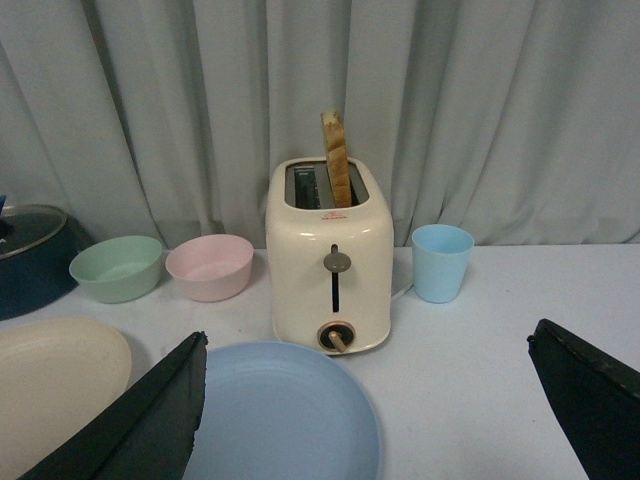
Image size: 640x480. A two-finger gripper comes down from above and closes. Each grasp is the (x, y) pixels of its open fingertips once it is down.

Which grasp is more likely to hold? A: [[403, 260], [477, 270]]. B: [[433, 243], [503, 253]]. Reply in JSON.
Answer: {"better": "A", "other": "finger_hits_object"}

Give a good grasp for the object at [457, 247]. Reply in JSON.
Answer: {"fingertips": [[404, 250], [475, 261]]}

